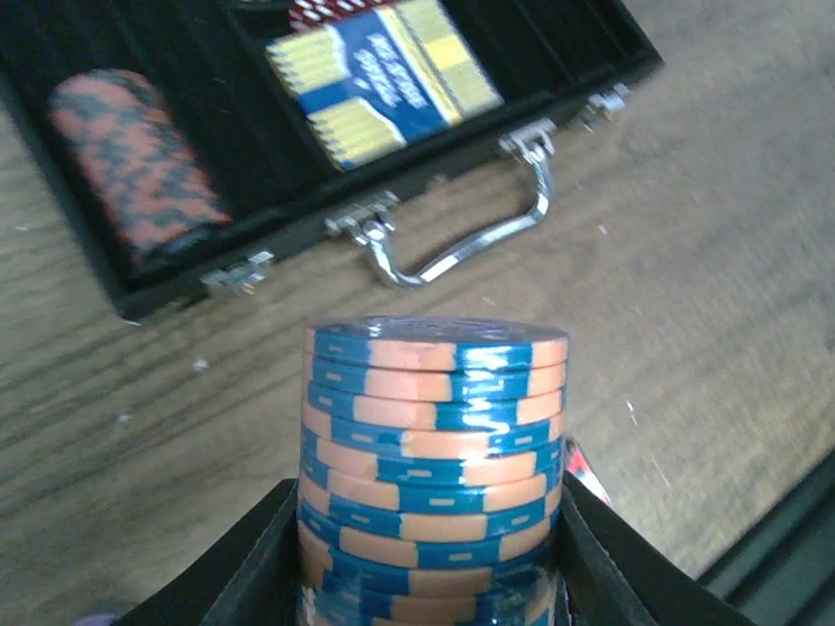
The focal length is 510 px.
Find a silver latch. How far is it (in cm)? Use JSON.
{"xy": [607, 103], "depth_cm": 26.4}
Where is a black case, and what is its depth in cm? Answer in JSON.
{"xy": [561, 58], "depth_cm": 29.2}
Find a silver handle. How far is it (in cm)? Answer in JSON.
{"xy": [372, 234], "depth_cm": 21.8}
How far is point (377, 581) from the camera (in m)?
0.061
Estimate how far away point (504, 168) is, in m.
0.274
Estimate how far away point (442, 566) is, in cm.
6.0
